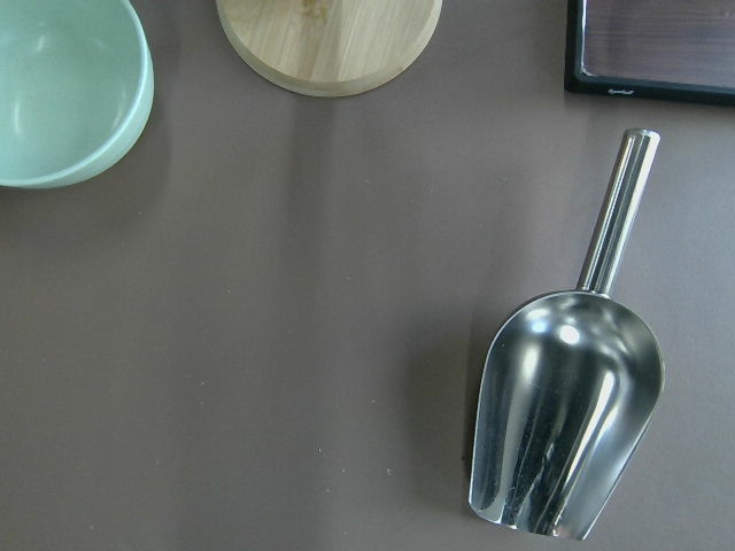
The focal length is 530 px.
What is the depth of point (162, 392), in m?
0.327
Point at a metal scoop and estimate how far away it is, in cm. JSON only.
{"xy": [570, 426], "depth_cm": 30.4}
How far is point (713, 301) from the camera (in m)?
0.336
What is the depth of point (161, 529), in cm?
31.8
